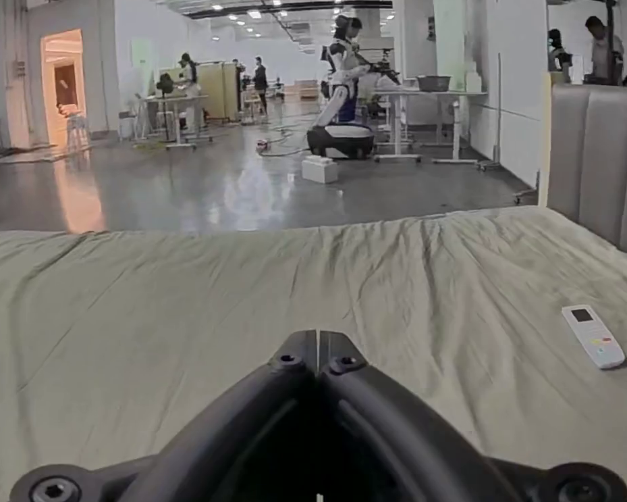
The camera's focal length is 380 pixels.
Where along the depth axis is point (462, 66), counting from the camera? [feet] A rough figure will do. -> Roughly 11 ft.
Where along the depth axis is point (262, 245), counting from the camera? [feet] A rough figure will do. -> Roughly 3 ft.
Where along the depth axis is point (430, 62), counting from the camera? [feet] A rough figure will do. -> Roughly 16 ft.
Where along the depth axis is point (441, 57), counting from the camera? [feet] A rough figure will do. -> Roughly 12 ft.
